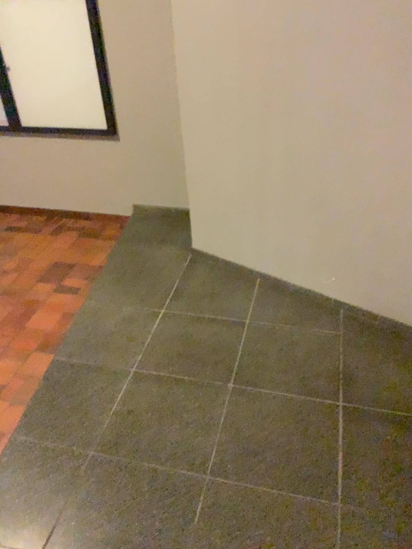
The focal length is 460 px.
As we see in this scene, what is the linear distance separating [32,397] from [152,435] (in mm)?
762

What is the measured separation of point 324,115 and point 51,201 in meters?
3.06

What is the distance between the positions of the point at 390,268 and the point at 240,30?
5.21 feet

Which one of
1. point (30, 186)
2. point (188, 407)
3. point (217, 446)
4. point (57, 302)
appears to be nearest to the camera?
point (217, 446)

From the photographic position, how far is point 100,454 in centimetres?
220

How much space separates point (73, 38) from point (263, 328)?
2.69 metres

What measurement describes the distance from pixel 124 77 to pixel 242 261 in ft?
5.82

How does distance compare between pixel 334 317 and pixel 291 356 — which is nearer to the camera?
pixel 291 356

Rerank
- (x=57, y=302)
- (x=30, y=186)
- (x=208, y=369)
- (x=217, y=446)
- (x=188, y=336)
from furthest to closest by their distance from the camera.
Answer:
1. (x=30, y=186)
2. (x=57, y=302)
3. (x=188, y=336)
4. (x=208, y=369)
5. (x=217, y=446)

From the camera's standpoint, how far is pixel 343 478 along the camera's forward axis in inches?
80.6

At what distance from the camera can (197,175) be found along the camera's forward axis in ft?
10.6

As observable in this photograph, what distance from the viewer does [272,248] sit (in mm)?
3152

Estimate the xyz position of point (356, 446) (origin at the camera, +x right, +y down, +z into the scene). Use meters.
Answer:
(0.72, 0.84, 2.18)

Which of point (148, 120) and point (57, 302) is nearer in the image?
point (57, 302)

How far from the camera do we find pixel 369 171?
97.0 inches

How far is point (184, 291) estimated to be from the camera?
10.7 ft

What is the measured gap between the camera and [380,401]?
2.38m

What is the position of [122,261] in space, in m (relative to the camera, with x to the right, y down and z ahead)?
(-0.65, -0.05, 3.61)

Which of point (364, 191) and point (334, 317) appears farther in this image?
point (334, 317)

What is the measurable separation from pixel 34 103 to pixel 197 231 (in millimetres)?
1907

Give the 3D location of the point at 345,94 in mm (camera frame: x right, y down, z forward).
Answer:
(717, -890, 2342)

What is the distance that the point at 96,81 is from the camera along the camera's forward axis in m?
3.72

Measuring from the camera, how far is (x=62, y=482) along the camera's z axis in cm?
209
